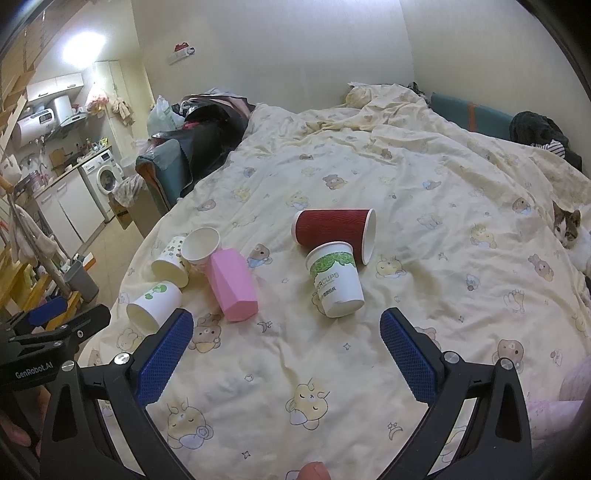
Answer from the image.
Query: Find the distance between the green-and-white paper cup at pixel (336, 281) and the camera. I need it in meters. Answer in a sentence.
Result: The camera sees the green-and-white paper cup at pixel (336, 281) at a depth of 0.269 m.
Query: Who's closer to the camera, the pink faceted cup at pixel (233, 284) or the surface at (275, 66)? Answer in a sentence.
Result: Of the surface at (275, 66) and the pink faceted cup at pixel (233, 284), the one nearer the lens is the pink faceted cup at pixel (233, 284).
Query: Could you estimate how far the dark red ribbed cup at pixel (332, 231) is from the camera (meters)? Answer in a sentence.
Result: The range from the camera to the dark red ribbed cup at pixel (332, 231) is 0.329 m.
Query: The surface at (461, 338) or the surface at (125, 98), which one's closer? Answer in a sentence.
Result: Comparing how far the surface at (125, 98) and the surface at (461, 338) are from the camera, the nearer is the surface at (461, 338).
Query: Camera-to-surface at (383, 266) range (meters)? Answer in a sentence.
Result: Measured from the camera, the surface at (383, 266) is 0.339 m away.
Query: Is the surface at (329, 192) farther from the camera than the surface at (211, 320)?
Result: yes
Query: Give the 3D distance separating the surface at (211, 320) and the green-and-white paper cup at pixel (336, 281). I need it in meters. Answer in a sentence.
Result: The straight-line distance between the surface at (211, 320) and the green-and-white paper cup at pixel (336, 281) is 0.190 m.
